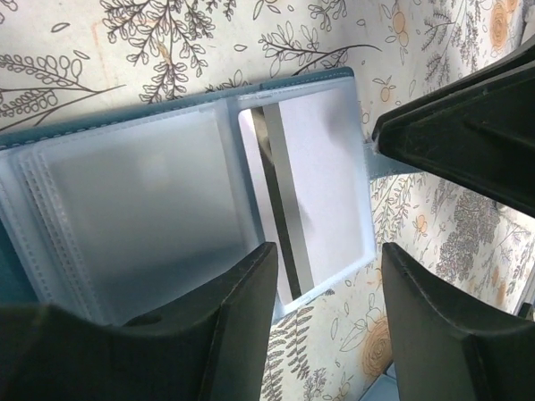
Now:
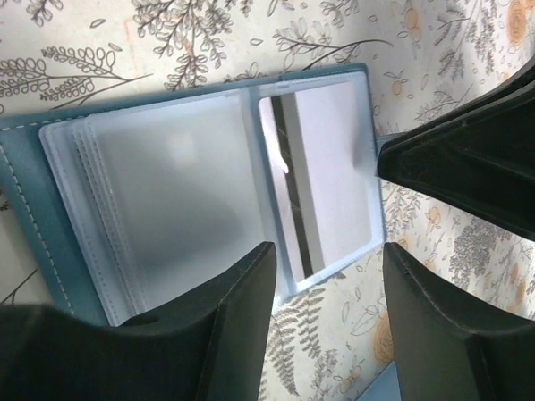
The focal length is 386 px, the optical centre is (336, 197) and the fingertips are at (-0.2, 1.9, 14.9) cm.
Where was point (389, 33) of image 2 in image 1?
[377, 38]
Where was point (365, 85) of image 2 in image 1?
[353, 91]
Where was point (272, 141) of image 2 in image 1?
[253, 157]
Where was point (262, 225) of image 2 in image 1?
[244, 245]
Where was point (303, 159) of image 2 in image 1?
[289, 175]
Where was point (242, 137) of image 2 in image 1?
[220, 154]
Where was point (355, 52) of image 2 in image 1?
[343, 57]
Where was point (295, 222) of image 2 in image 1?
[281, 243]
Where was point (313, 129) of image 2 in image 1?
[299, 140]
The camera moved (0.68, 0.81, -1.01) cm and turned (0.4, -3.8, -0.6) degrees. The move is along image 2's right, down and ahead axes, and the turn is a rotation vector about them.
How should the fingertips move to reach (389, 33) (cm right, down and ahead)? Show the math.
In image 1: (377, 38)
Lens distortion: small
Without the rotation = (377, 38) rotated by (-0.4, 3.8, 0.6) degrees = (405, 40)
Disparity in x = 405 - 389 = 16 px
Pixels from centre = 405 - 336 = 69 px
Depth = (focal length × move right - pixels from centre × move ahead) / disparity = (386 × 0.68 - 69 × (-1.01)) / 16 = (262.48 - (-69.69)) / 16 = 332.17 / 16 = 20.8 cm
Right of the camera = (x - centre x) × depth / focal length = (389 - 336) × 20.8 / 386 = 2.9 cm
Down from the camera = (y - centre y) × depth / focal length = (33 - 197) × 20.8 / 386 = -8.8 cm
From the fingertips = (right, down, depth) - fingertips = (2.9, -8.8, 20.8) - (-0.2, 1.9, 14.9) = (3.1, -10.7, 5.9) cm
Is that point where the fingertips would close? no
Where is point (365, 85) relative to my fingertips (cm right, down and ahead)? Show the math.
In image 1: (353, 91)
Lens distortion: small
Without the rotation = (353, 91) rotated by (-0.4, 3.8, 0.6) degrees = (380, 94)
Disparity in x = 380 - 365 = 15 px
Pixels from centre = 380 - 336 = 44 px
Depth = (focal length × move right - pixels from centre × move ahead) / disparity = (386 × 0.68 - 44 × (-1.01)) / 15 = (262.48 - (-44.44)) / 15 = 306.92 / 15 = 20.5 cm
Right of the camera = (x - centre x) × depth / focal length = (365 - 336) × 20.5 / 386 = 1.5 cm
Down from the camera = (y - centre y) × depth / focal length = (85 - 197) × 20.5 / 386 = -5.9 cm
From the fingertips = (right, down, depth) - fingertips = (1.5, -5.9, 20.5) - (-0.2, 1.9, 14.9) = (1.7, -7.8, 5.6) cm
Is that point where the fingertips would close? no
